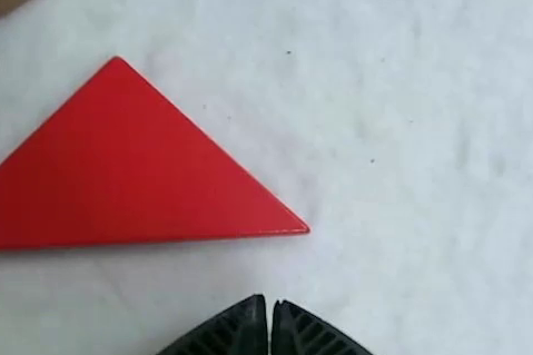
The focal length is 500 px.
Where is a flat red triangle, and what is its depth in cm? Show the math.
Location: (118, 171)
Edges: (111, 59), (121, 244)
Size in the image = √((121 − 111)² + (244 − 59)²) = 185 px
Actual size ≈ 4.9 cm
Depth = focal length × actual size / size in the image = 500 × 4.9 / 185 = 13.2 cm
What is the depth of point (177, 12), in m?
0.142
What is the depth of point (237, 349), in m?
0.107
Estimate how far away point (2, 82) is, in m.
0.133
